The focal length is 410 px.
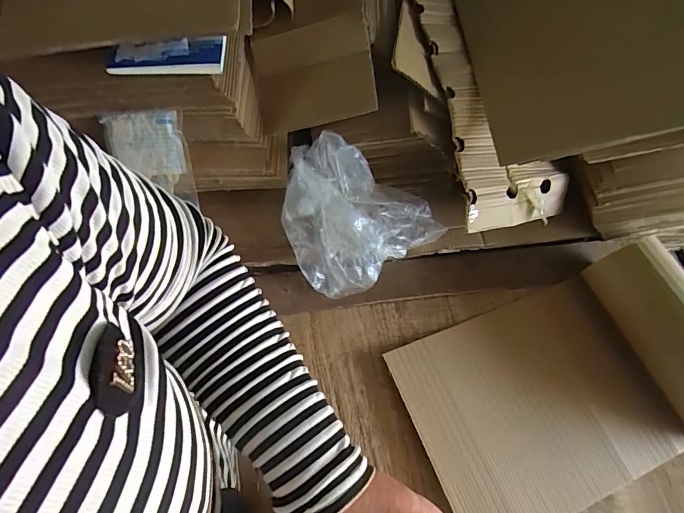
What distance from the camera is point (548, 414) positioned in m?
0.712

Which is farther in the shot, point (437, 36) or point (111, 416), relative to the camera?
point (437, 36)

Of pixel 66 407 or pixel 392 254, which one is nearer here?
pixel 66 407

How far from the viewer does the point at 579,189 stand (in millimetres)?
763

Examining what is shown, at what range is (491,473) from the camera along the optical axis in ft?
2.151

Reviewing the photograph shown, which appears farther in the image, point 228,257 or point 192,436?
point 228,257

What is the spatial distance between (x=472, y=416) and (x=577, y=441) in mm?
186

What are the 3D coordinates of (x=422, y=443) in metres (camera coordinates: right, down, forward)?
(0.133, 0.306, 0.663)

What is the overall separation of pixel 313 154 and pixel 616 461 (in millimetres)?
734

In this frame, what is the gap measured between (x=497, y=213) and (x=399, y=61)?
0.297 m

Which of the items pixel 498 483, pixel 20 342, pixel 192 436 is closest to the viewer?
pixel 20 342

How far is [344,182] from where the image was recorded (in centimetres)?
66.8

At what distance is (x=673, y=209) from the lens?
759mm

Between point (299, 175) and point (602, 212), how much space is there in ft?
1.877

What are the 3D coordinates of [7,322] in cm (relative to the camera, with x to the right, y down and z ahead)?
(-12.8, 2.5, 15.6)

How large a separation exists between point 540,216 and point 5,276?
768mm

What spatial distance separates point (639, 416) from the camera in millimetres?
731

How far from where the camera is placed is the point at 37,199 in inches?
7.30

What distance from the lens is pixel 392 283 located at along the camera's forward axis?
785mm

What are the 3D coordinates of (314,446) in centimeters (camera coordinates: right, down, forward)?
(-1.9, 13.6, 29.1)

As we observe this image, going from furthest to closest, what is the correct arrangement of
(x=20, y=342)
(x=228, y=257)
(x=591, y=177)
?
(x=591, y=177) → (x=228, y=257) → (x=20, y=342)

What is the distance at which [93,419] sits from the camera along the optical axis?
17.3 centimetres

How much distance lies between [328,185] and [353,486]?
0.499m
